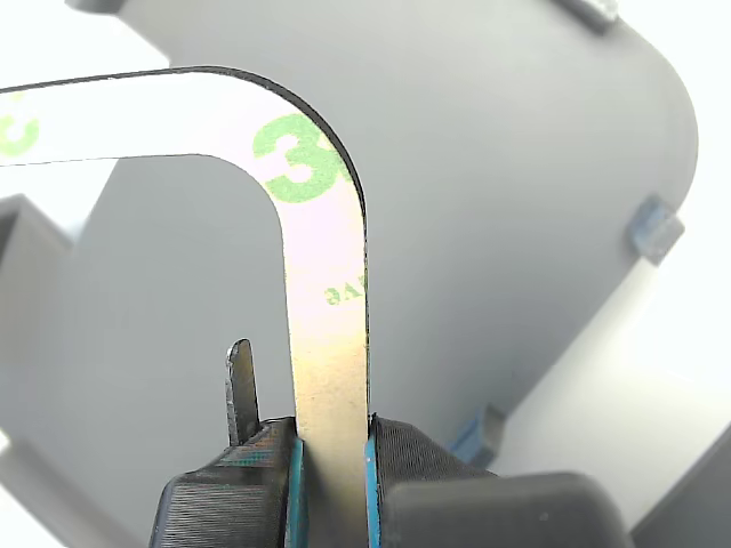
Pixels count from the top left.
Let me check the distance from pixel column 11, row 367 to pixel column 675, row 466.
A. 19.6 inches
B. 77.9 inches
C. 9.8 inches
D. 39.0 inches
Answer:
C
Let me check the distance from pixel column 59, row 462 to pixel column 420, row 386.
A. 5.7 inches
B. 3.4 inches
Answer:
A
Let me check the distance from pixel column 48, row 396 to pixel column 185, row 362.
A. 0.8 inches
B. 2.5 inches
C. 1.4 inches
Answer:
B
